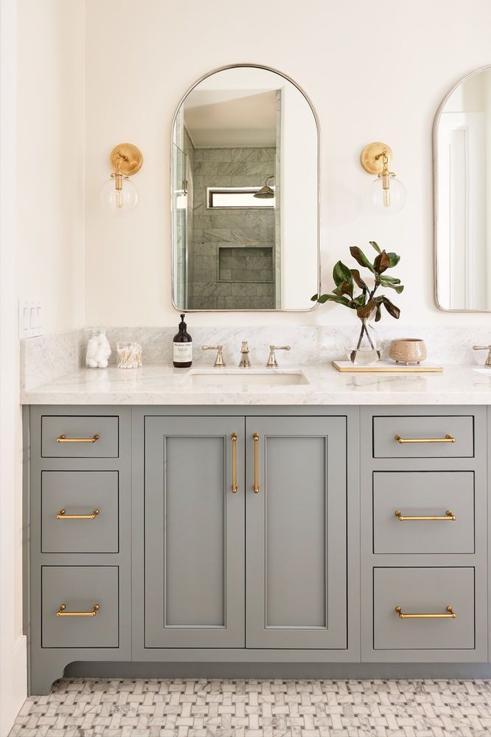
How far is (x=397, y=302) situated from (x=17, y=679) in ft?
6.13

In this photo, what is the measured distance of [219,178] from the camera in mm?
2244

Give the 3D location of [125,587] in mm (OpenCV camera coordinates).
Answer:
(-362, 660, 1674)

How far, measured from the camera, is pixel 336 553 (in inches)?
65.7

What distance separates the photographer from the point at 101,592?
1.67 meters

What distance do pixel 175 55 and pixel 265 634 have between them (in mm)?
2175

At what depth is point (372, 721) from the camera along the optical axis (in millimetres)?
1569

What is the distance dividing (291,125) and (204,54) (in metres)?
0.46

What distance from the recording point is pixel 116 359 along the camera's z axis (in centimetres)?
231

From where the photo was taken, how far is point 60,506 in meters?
1.67

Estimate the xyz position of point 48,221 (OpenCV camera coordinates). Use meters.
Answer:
(-0.67, -0.50, 1.89)

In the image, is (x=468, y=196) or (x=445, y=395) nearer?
(x=445, y=395)

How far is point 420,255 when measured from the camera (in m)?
2.28

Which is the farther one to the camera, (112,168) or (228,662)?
(112,168)

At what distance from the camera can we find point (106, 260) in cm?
229

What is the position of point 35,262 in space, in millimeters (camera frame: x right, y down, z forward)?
(-674, -339, 1775)

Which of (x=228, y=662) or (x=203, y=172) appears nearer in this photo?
(x=228, y=662)

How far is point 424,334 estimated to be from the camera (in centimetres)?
228

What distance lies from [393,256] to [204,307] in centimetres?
78

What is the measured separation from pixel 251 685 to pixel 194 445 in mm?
775

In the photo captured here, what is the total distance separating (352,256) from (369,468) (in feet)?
3.05
